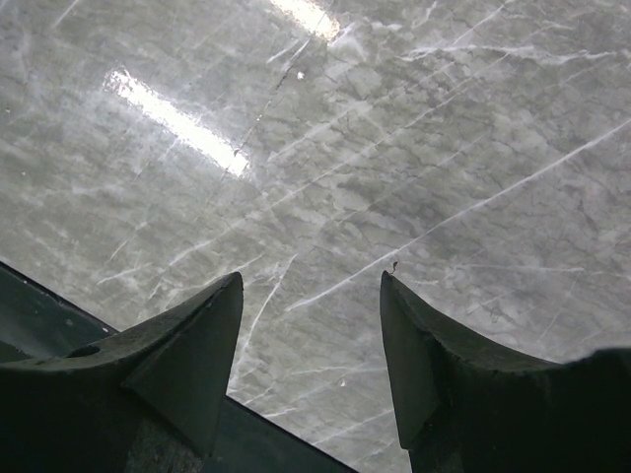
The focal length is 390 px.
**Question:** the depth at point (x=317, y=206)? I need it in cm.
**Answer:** Its depth is about 28.1 centimeters.

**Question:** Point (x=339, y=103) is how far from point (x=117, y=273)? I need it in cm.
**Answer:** Approximately 21.7 centimeters.

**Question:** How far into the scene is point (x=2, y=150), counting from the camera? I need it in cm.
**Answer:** The camera is 28.0 centimeters from point (x=2, y=150).

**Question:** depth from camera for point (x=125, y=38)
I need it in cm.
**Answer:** Depth: 25.1 centimeters.

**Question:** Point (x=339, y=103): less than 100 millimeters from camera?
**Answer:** no

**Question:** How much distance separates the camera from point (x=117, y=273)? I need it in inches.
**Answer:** It's about 12.1 inches away.

